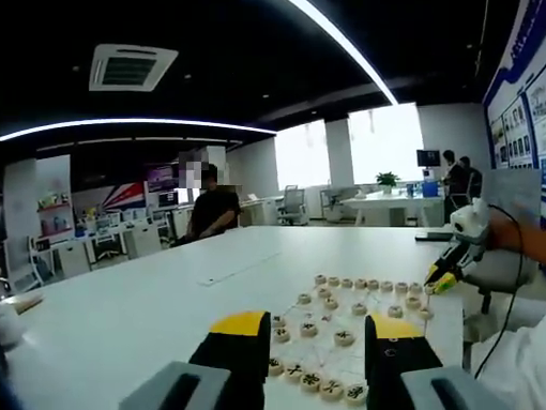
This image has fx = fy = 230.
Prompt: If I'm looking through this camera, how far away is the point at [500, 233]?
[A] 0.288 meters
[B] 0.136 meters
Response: [A] 0.288 meters

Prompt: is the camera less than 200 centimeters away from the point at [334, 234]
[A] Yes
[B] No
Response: [A] Yes

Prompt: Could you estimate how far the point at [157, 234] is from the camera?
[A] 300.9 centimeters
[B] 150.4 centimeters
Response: [A] 300.9 centimeters

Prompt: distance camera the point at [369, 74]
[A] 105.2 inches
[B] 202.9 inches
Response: [A] 105.2 inches

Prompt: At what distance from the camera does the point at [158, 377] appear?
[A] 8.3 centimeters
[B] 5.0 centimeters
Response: [B] 5.0 centimeters

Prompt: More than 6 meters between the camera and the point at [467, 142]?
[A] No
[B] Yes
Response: [A] No

